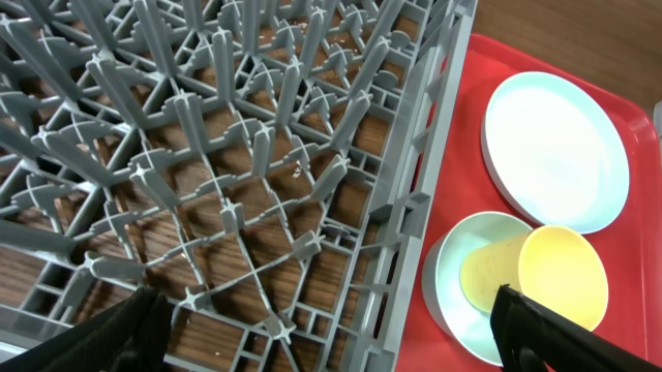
The point at column 284, row 173 has a depth from the camera of 29.6 centimeters.
The point at column 214, row 194 has a depth from the camera of 27.8 centimeters.
The point at column 531, row 91 has a depth from the camera of 38.0 centimeters.
The point at column 447, row 258 has a depth from the camera of 30.7 centimeters.
The point at column 446, row 186 has a depth from the camera of 33.2 centimeters.
The point at column 153, row 284 has a depth from the camera of 25.0 centimeters.
